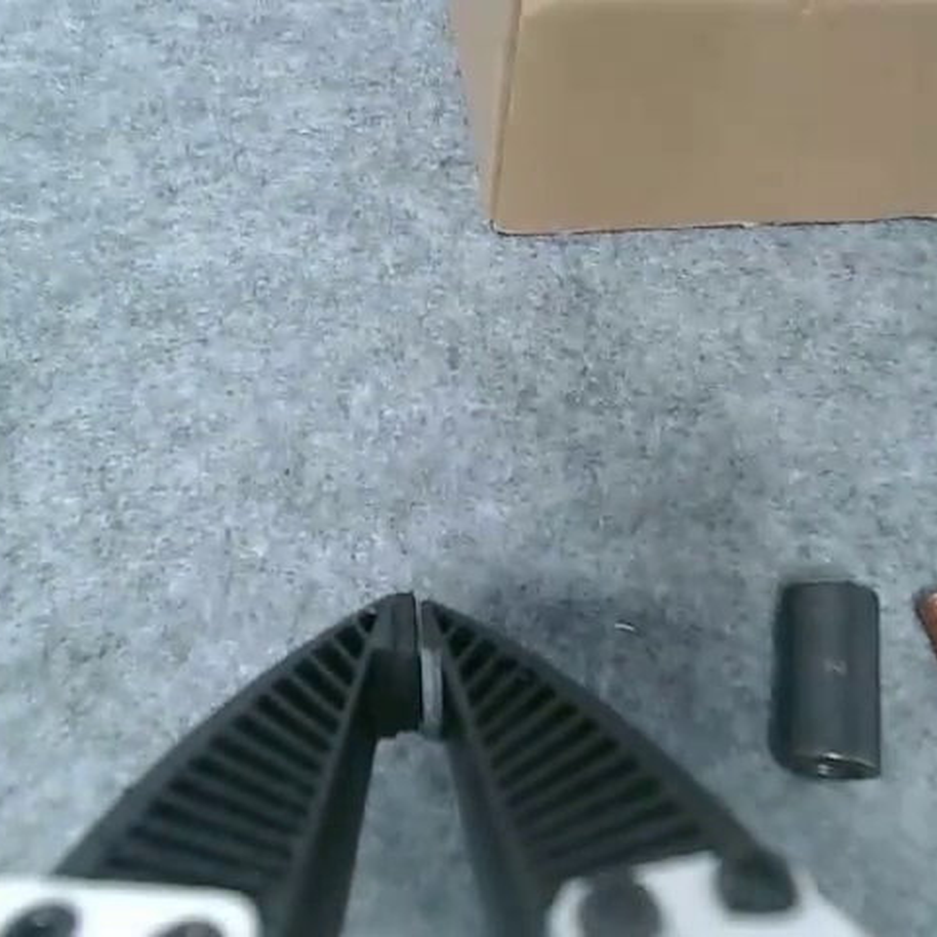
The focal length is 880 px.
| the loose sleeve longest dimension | 1.4 inches |
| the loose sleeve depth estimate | 6.3 inches |
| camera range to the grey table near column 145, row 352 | 7.9 inches |
